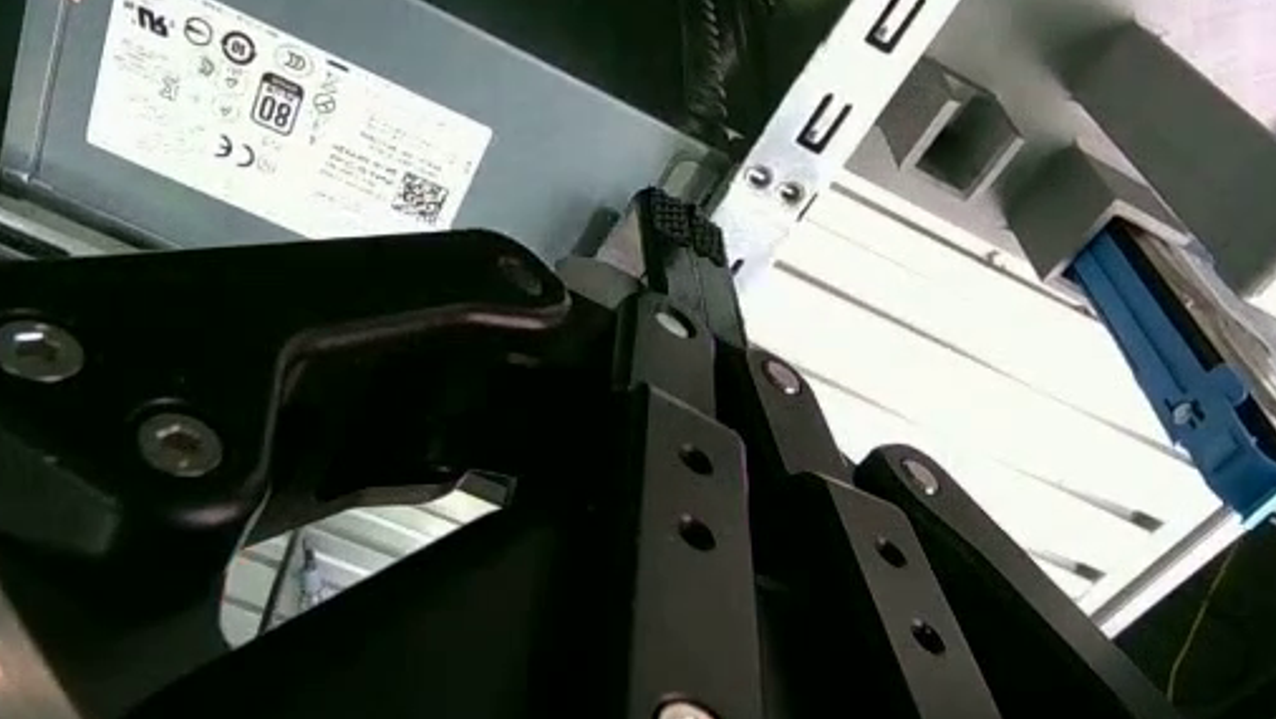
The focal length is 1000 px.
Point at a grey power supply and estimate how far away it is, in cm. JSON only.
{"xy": [313, 18], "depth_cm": 19.4}
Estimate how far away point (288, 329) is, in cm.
8.9
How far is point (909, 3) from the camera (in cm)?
17.0
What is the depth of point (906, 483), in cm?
11.6
